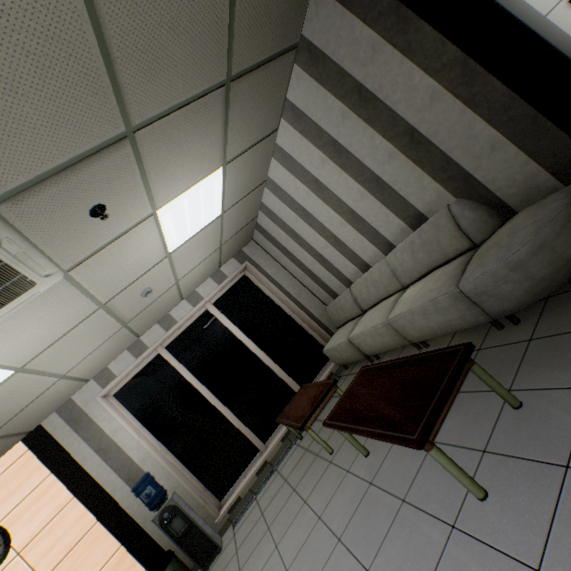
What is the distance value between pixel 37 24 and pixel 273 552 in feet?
14.7

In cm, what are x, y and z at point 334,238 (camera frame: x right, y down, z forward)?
(79, -74, 469)

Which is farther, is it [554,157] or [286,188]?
[286,188]

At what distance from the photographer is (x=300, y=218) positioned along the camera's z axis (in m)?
4.93

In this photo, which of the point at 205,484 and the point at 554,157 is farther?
the point at 205,484

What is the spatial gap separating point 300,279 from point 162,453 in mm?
4056

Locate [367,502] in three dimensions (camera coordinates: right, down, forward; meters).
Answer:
(0.69, 1.83, 2.47)

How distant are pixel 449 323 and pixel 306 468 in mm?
2667

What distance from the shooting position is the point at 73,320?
3322mm

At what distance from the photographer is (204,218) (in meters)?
4.06

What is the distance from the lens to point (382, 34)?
2.49 metres

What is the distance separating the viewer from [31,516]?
4.25 m

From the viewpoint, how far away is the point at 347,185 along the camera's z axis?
149 inches

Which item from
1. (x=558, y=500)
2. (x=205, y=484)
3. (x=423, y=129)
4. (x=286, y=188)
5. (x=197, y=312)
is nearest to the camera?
(x=558, y=500)

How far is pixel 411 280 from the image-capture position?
385cm

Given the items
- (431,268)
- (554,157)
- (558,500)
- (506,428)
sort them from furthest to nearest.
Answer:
(431,268) > (554,157) > (506,428) > (558,500)

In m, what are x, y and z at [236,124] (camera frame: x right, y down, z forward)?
(-0.51, -1.68, 3.11)

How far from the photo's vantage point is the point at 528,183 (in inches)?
98.3

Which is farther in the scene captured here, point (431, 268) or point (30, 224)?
point (431, 268)

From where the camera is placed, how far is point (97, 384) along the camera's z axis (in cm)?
500

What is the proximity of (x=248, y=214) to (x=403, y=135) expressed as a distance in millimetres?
2978

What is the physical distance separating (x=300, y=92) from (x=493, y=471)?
382 centimetres

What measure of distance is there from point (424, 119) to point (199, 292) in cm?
471
